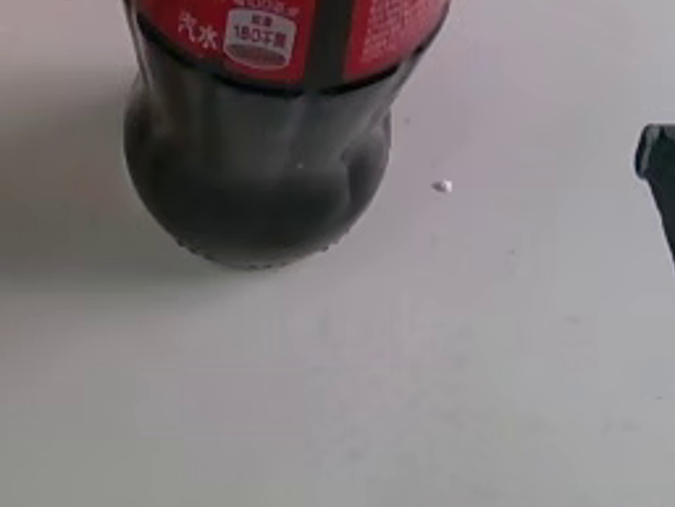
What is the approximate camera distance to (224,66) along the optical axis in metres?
0.160

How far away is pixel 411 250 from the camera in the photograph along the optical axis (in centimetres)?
24.6

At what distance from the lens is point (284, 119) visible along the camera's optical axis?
0.562ft

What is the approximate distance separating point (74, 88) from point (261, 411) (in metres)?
0.090

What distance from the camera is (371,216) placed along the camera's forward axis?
248 millimetres

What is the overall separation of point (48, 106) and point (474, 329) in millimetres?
111

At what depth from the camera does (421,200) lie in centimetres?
25.1

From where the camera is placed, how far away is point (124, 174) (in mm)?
241

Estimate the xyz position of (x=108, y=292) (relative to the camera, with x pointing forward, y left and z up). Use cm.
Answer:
(23.0, 5.0, -0.9)

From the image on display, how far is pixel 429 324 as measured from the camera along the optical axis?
9.47 inches

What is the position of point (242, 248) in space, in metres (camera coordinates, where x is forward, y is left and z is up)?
(0.214, 0.019, 0.001)

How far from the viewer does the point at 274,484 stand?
221mm

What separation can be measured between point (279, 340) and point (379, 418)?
2.6 cm

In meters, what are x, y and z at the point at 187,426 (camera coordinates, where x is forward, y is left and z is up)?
(0.222, 0.032, -0.036)

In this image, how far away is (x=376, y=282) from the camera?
24.2cm

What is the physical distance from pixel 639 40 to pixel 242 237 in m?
0.132
